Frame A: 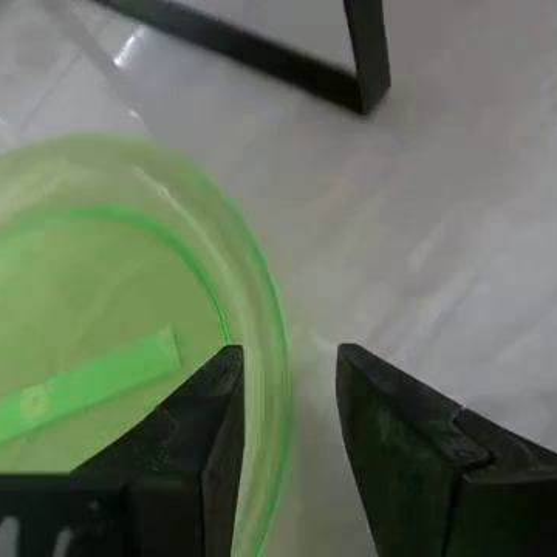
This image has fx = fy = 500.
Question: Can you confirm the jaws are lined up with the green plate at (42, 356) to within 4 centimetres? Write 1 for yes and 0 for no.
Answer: 0

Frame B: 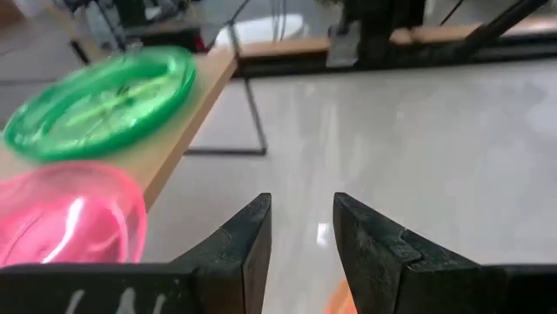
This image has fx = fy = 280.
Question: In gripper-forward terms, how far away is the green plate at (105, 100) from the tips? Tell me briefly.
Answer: Roughly 15.0 centimetres.

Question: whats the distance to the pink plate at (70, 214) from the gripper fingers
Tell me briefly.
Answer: About 14.8 centimetres straight-line.

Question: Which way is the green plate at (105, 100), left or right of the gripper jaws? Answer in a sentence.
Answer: That's left.

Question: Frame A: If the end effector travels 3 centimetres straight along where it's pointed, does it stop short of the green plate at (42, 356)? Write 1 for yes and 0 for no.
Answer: 1

